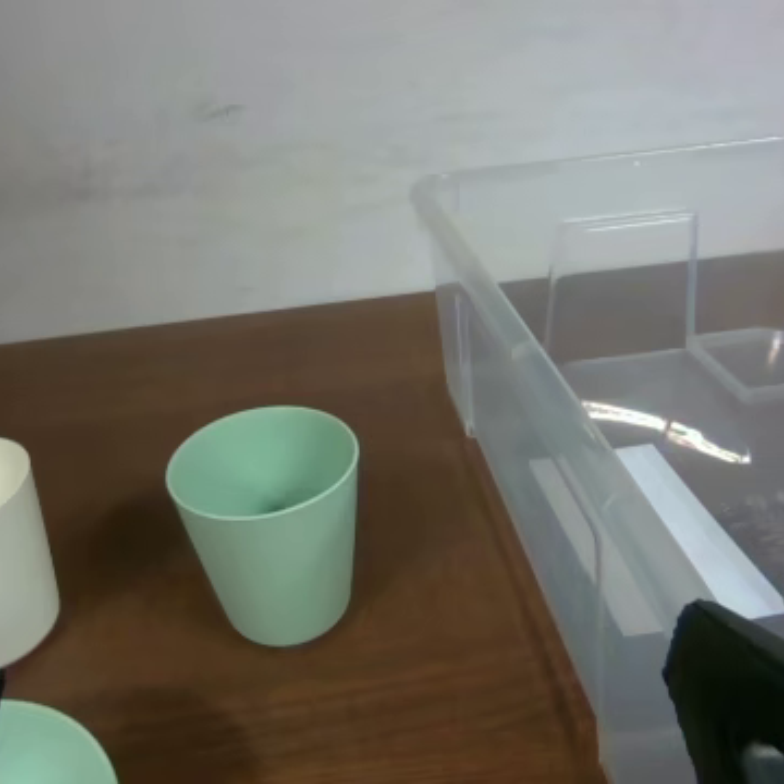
the green cup near (262, 469) approach depth from fingertips: 210 mm
the green cup near (262, 469) offset from gripper (L/R): 36 mm left
